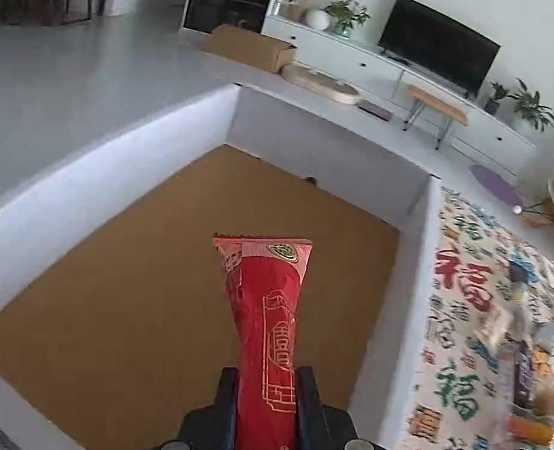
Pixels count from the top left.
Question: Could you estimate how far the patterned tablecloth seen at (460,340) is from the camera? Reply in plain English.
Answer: The depth at the patterned tablecloth seen at (460,340) is 39.1 cm.

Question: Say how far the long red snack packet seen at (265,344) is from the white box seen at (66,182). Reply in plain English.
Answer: The 3D distance between the long red snack packet seen at (265,344) and the white box seen at (66,182) comes to 25.7 cm.

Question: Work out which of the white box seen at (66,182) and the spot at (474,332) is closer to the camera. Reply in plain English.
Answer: Of the two, the white box seen at (66,182) and the spot at (474,332), the one nearest the camera is the white box seen at (66,182).

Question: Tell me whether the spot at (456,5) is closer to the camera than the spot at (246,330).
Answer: no

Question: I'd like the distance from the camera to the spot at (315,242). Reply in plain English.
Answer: The distance between the lens and the spot at (315,242) is 44.1 cm.

